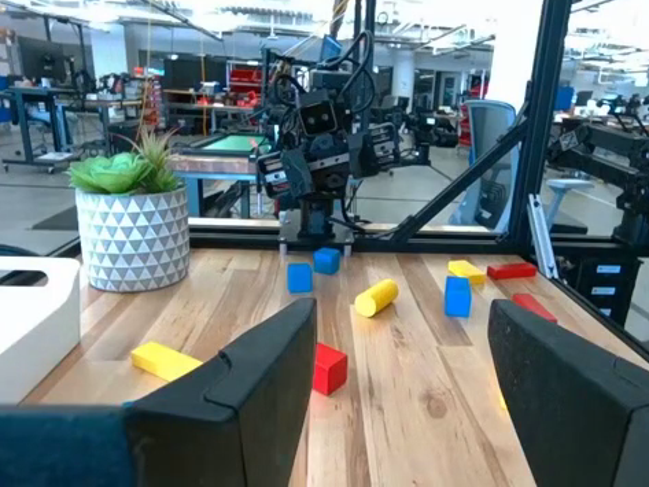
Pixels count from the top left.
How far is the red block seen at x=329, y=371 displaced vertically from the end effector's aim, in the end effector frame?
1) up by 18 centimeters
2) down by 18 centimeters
2
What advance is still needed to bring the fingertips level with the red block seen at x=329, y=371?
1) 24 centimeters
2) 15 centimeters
1
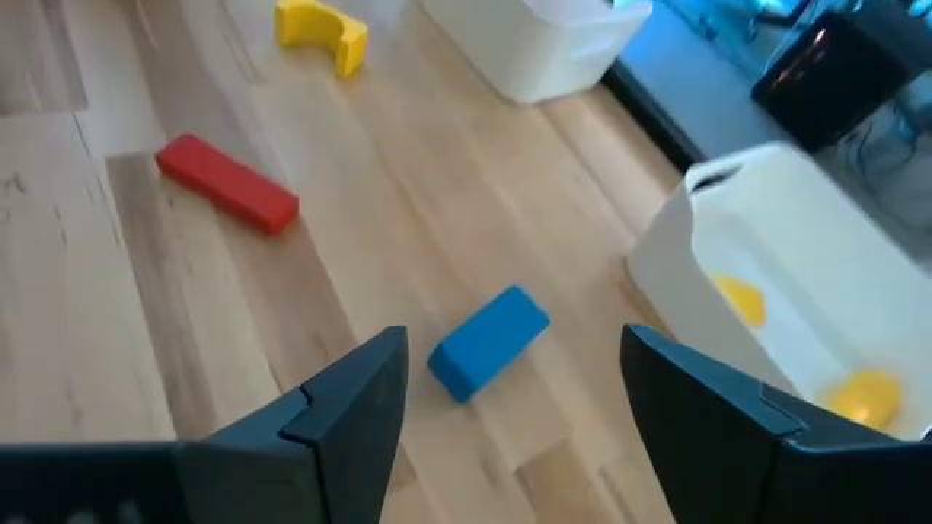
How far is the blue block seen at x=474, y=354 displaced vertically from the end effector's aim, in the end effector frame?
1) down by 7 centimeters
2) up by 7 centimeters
1
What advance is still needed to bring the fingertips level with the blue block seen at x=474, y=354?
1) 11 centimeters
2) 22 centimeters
1
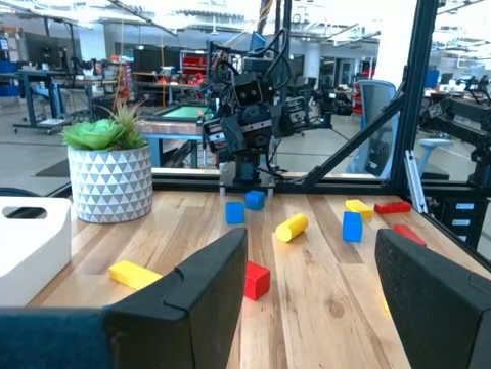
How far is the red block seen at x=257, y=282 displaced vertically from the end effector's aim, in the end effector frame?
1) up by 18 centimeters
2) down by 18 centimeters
2
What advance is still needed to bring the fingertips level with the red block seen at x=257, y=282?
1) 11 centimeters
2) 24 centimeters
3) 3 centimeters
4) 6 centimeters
2
